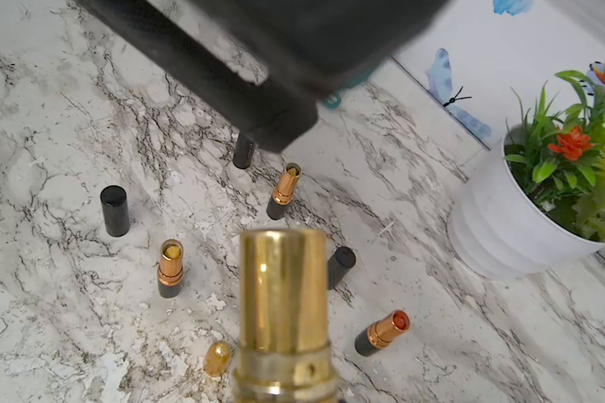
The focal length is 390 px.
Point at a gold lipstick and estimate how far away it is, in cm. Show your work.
Position in the image: (285, 377)
Opposite edges: (233, 392), (336, 393)
Apparent size = √((336 - 233)² + (393 - 392)²) = 103 px
Actual size ≈ 1.8 cm
Depth = focal length × actual size / apparent size = 390 × 1.8 / 103 = 6.8 cm
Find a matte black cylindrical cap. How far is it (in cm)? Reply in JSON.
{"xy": [114, 197], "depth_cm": 31.1}
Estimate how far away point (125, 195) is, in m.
0.314
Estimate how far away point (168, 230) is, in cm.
35.8
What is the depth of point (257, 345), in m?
0.070
